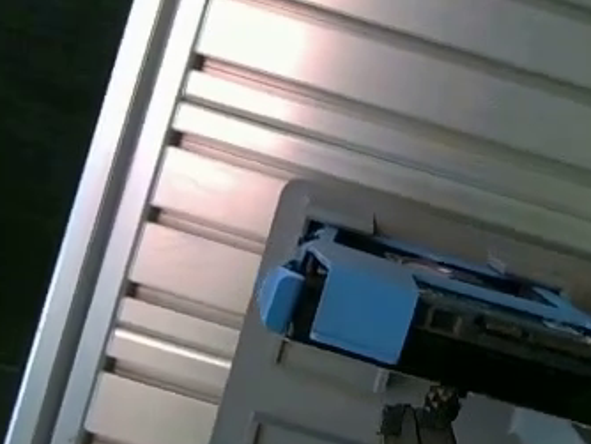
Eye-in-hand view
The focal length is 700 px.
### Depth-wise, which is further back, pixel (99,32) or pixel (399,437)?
pixel (99,32)

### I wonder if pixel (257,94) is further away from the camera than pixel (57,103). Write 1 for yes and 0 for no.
0

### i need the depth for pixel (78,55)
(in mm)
1174

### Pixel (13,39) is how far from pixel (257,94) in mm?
975

